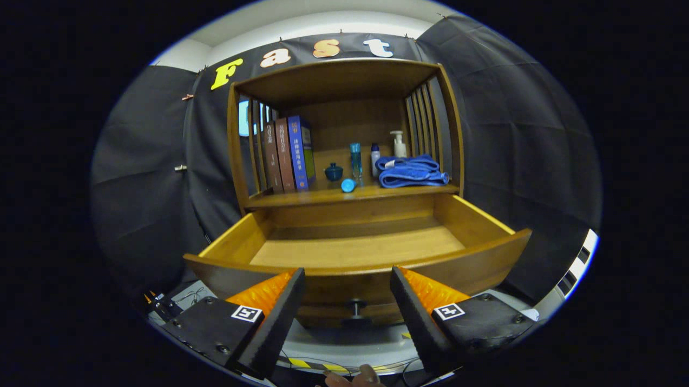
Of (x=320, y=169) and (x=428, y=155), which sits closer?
(x=428, y=155)

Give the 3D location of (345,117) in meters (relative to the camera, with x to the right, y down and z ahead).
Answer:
(0.003, -0.353, 0.657)

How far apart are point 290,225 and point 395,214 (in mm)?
315

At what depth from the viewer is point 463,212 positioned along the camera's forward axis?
1.066 ft

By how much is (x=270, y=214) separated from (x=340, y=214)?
20.9cm

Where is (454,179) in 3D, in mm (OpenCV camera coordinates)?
(277, -45, 387)

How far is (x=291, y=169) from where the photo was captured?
0.557 metres

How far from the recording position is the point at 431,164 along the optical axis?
44.3 cm

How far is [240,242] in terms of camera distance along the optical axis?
334 mm

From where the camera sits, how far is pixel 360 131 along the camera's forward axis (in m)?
0.669

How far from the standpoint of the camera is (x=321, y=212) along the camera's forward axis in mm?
499

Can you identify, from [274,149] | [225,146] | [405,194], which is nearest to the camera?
[405,194]

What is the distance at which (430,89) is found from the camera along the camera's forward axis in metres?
0.461

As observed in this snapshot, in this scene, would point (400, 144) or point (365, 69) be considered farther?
point (400, 144)

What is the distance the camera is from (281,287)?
10.3cm

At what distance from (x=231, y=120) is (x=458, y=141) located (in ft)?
1.918

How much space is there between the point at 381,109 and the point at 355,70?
0.820ft
